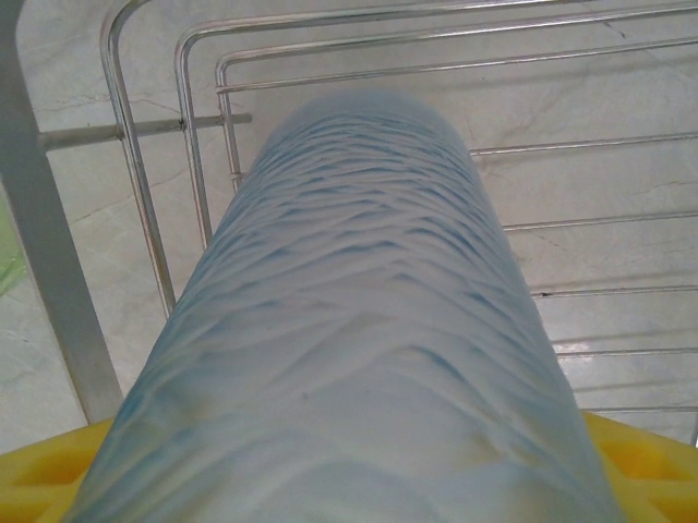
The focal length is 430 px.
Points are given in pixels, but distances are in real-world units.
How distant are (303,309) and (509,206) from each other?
0.15 meters

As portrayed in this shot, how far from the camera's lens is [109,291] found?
0.20 meters

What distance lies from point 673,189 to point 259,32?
18.5 cm

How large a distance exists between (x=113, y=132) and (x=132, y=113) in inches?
0.46

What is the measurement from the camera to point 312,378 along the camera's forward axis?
55 millimetres

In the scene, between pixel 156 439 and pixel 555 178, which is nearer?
pixel 156 439

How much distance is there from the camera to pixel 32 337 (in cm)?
21.5

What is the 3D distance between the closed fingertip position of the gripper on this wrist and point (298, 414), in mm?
45

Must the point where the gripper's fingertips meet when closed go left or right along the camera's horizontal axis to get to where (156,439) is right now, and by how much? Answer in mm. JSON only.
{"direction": "left", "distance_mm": 24}

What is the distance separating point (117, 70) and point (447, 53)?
131 millimetres

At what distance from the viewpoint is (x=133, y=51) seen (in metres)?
0.17

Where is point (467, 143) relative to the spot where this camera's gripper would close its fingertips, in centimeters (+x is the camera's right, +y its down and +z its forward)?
(5.1, -8.5, 8.4)

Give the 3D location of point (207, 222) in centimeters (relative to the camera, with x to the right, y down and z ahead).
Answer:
(-6.0, -1.8, 19.0)

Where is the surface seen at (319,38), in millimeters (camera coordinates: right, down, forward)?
(-9, -87, 165)

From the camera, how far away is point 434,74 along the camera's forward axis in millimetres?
169

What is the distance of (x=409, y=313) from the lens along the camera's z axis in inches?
2.46

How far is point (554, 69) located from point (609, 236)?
3.06 inches

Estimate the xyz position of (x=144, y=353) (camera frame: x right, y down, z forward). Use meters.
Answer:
(-0.101, 0.046, 0.217)

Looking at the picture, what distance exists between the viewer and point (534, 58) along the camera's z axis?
0.543 ft

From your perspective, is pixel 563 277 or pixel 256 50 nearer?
pixel 256 50

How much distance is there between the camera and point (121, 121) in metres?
0.18

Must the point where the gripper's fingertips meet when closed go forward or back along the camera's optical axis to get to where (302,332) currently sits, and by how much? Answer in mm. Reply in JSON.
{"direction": "back", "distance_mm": 33}

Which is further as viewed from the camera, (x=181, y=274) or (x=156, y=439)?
(x=181, y=274)

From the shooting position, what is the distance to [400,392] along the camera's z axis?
54 millimetres

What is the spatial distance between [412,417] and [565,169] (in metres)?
0.17

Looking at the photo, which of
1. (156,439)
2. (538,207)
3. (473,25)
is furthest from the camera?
(538,207)

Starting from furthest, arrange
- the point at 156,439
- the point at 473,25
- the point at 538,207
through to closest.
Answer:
the point at 538,207 → the point at 473,25 → the point at 156,439
